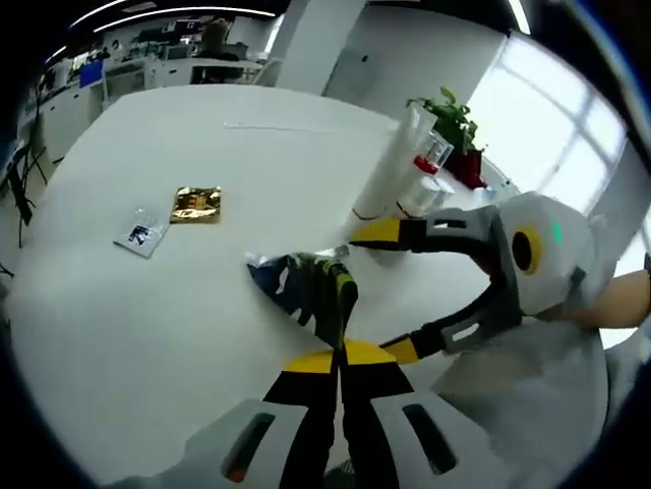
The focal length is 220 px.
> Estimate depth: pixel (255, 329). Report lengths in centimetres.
About 17.2 centimetres.
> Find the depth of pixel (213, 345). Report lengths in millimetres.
About 147 millimetres.
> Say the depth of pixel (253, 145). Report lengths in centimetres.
About 37.3 centimetres.
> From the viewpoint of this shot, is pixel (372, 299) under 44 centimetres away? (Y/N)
Y.
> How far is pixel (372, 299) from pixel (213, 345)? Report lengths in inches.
About 6.9 inches.
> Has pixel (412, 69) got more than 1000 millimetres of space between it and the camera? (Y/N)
Y.
